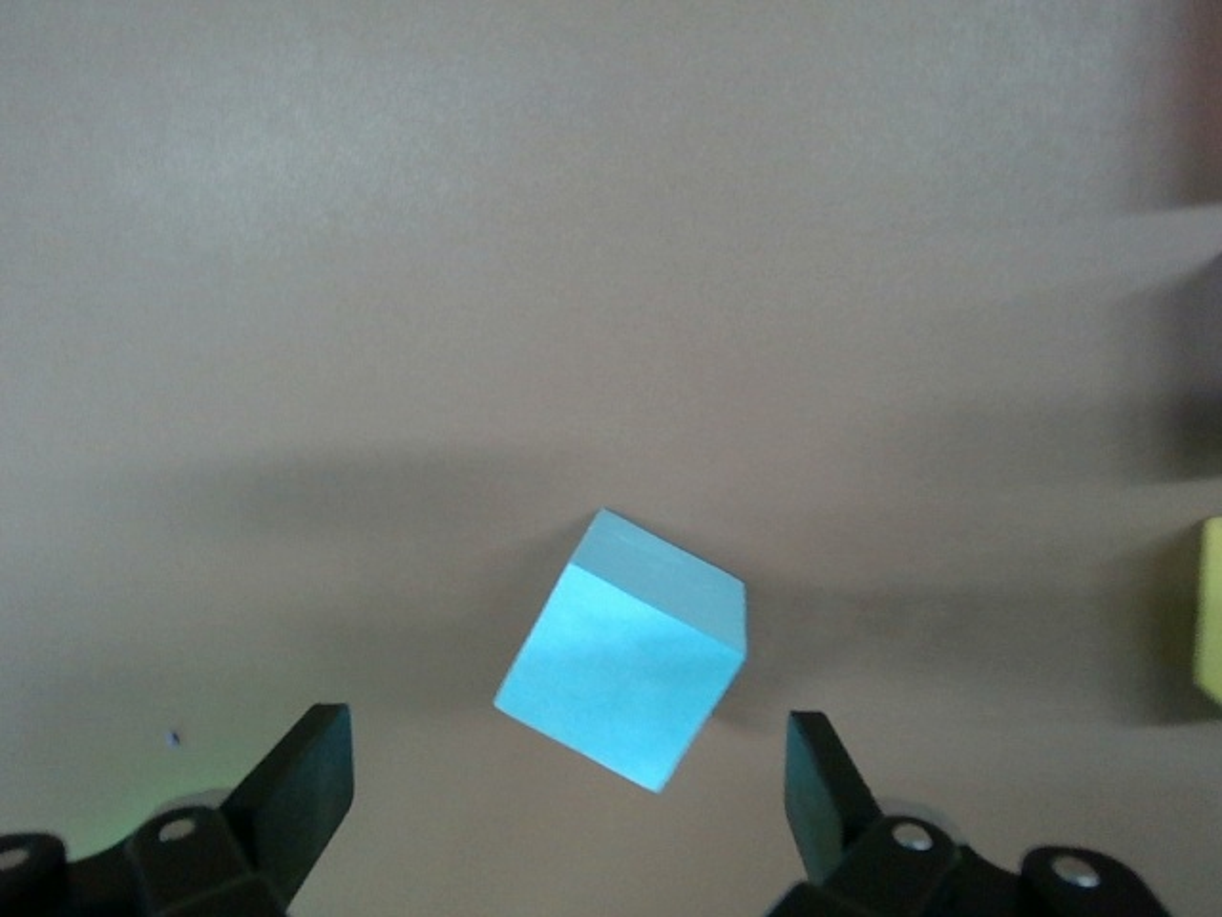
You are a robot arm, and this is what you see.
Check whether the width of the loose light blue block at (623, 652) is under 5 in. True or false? true
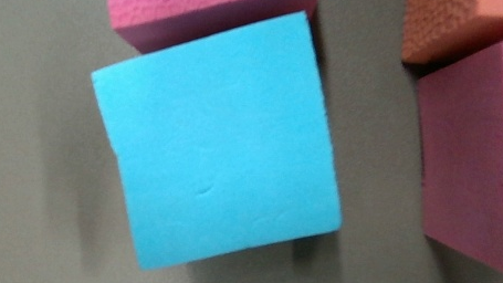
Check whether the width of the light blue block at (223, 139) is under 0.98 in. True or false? false
